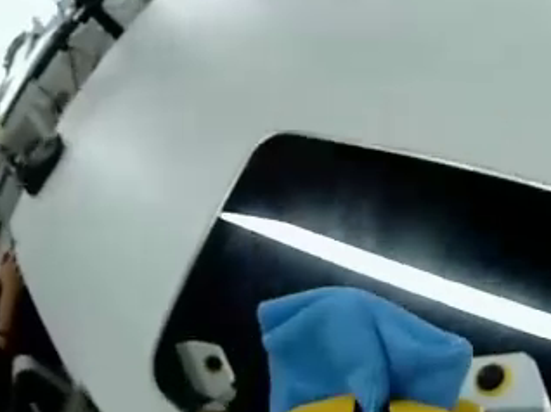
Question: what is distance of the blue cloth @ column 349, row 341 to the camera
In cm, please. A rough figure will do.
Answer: About 11 centimeters from the camera.

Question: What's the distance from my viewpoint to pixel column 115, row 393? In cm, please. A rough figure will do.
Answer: I'd estimate 20 centimeters.

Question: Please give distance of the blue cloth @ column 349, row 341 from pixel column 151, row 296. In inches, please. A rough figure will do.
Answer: Approximately 6 inches.

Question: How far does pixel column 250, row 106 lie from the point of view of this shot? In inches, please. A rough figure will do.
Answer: About 10 inches.

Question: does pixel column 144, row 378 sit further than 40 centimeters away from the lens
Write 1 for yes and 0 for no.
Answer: 0

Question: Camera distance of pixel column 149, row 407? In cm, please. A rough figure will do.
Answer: 18 centimeters, roughly.

